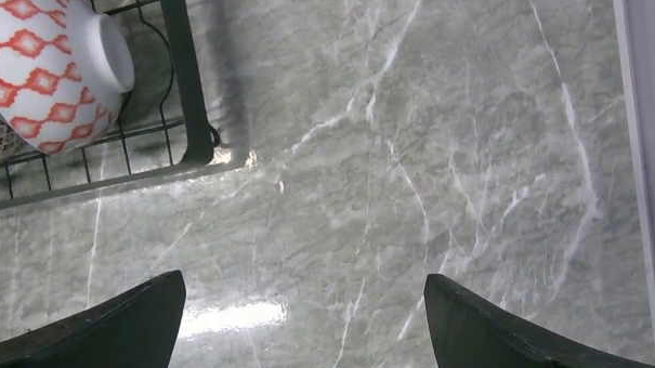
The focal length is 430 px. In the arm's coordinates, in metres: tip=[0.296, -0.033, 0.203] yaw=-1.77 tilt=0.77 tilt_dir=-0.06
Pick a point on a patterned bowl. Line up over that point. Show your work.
Patterned bowl: pixel (52, 62)
Going straight down, the gripper lands at: (346, 225)
Gap right in the image ≈ -0.161 m
Gap up in the image ≈ 0.103 m
Image right, in the arm's axes = (cos(yaw), sin(yaw)) = (cos(-1.77), sin(-1.77)) = (-0.198, -0.980)
Image up, in the arm's axes = (-sin(yaw), cos(yaw)) = (0.980, -0.198)
Move = gap right × image right + gap up × image up = -0.161 × (-0.198, -0.980) + 0.103 × (0.980, -0.198) = (0.133, 0.137) m
Goal = tip + move = (0.296, -0.033) + (0.133, 0.137) = (0.429, 0.104) m
Distance to move = √(0.133² + 0.137²) = 0.191 m
Lined up to begin with (within 0.02 m)? 0.191 ≥ 0.02, so no
